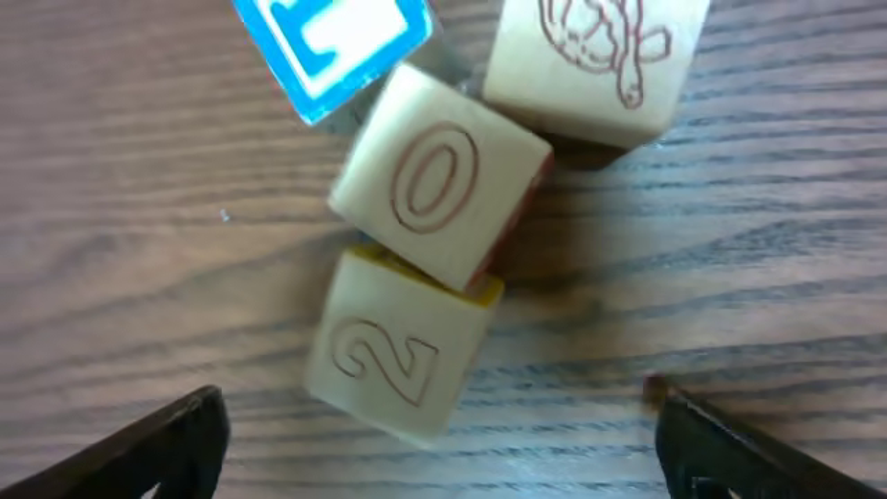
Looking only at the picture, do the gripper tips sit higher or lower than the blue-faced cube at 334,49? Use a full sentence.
In the picture, the gripper tips appear lower than the blue-faced cube at 334,49.
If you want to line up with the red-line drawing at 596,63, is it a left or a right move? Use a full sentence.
To reach the red-line drawing at 596,63, the hand has to go right.
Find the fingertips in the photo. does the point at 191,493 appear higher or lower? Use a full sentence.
In the photo, the point at 191,493 appears lower than the fingertips.
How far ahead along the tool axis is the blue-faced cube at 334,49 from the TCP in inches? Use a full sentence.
Ignoring sideways offset, the blue-faced cube at 334,49 is ahead of the fingertips along the gripper's axis by 0.6 inches.
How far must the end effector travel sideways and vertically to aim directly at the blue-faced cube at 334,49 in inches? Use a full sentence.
In its own frame, the gripper should go toward the blue-faced cube at 334,49 by 0.7 inches to the left and 2.8 inches up.
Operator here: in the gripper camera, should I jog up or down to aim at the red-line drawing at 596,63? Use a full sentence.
To be aimed dead at the red-line drawing at 596,63, I should move in my camera view up.
